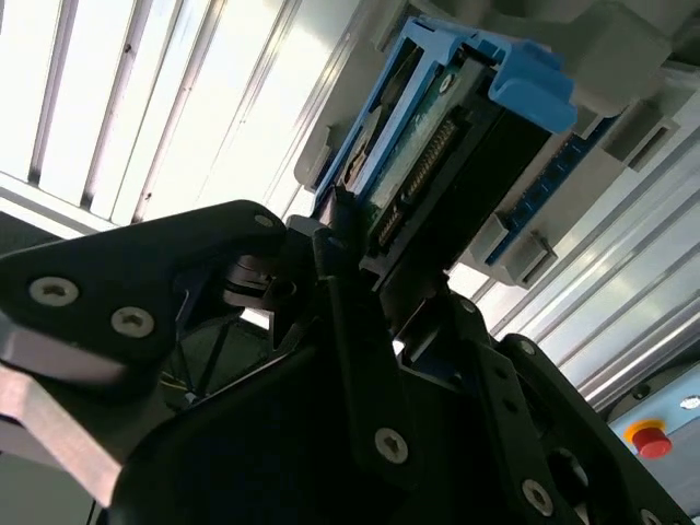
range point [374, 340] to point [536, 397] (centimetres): 5.0
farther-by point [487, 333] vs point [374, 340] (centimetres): 3.2
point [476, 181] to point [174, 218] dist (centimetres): 7.0
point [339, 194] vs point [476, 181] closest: point [476, 181]
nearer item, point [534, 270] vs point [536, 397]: point [536, 397]
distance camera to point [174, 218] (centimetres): 9.5
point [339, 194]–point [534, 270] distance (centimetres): 22.7
